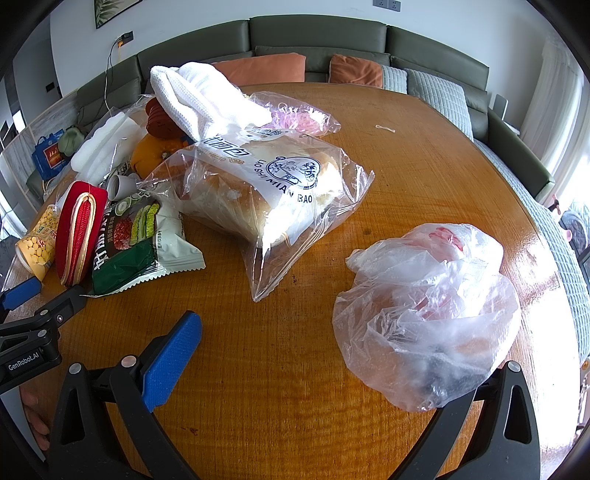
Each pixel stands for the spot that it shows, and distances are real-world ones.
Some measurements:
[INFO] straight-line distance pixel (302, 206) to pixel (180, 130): 12.5 cm
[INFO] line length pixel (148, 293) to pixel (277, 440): 10.7 cm
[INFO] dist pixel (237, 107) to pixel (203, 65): 3.8 cm
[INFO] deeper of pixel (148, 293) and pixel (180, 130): pixel (180, 130)
